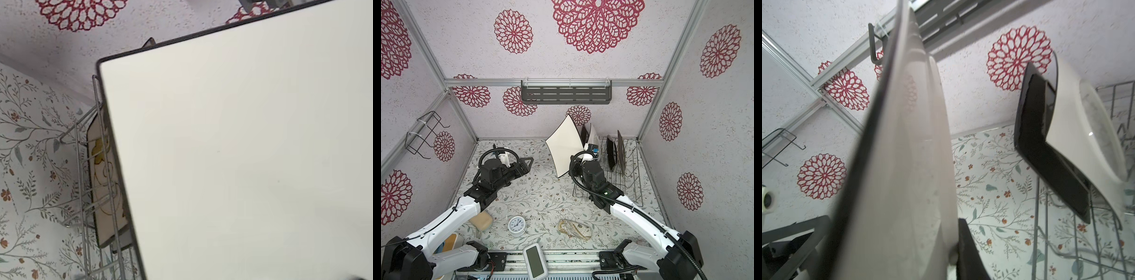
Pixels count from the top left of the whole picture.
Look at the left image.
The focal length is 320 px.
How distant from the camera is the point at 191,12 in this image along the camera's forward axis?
670 mm

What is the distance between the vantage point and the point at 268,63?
0.295m

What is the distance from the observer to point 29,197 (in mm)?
413

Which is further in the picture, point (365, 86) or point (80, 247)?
point (80, 247)

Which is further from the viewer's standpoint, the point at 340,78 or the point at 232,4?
the point at 232,4

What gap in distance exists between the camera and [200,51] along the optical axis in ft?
0.950

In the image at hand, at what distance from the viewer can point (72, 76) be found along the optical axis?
2.166 ft

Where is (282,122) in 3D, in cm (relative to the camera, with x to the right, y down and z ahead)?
(6.4, -1.3, 28.5)

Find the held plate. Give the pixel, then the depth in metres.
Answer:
(296, 172), 0.278 metres

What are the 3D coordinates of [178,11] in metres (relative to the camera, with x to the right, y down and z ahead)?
(-0.019, -0.230, 0.652)

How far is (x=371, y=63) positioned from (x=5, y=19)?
47.5 cm

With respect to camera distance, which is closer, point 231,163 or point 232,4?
point 231,163

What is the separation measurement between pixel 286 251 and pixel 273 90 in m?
0.109

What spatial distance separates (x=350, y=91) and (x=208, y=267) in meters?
0.158

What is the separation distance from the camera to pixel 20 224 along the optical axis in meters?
0.379

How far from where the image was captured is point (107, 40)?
2.076ft

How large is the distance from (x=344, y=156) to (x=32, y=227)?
0.335m

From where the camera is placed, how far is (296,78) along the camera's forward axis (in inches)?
11.60
